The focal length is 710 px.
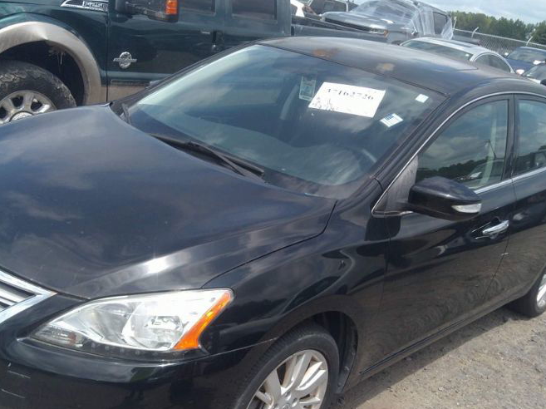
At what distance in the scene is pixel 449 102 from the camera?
3.47 m

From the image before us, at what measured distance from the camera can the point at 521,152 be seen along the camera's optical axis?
403cm

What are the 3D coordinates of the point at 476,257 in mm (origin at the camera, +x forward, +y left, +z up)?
(3644, -1044, -272)

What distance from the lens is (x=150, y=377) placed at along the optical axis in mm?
2220

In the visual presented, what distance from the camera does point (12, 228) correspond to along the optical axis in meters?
2.50

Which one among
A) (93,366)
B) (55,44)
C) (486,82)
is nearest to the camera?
(93,366)

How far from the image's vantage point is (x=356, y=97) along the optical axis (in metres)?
3.50

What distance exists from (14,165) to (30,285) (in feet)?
2.71

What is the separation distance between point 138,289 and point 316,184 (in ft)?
3.40

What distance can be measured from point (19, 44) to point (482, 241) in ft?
12.0

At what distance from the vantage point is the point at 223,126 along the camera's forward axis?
3484 millimetres

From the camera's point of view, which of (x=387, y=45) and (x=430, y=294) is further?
(x=387, y=45)

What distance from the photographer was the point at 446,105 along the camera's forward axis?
344cm

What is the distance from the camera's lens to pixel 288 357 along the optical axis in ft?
8.68

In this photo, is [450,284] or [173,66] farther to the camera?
[173,66]

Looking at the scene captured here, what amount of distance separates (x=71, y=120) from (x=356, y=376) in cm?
187

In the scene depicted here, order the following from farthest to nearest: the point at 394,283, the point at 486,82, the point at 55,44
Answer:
the point at 55,44
the point at 486,82
the point at 394,283

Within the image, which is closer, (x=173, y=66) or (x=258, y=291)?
(x=258, y=291)

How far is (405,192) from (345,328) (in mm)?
654

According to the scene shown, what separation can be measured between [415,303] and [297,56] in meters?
1.53

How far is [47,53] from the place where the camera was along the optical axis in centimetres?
565

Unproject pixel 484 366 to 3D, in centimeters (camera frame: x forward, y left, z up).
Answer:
(430, -129, -99)

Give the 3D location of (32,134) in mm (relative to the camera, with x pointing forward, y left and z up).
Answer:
(3302, 1126, 329)
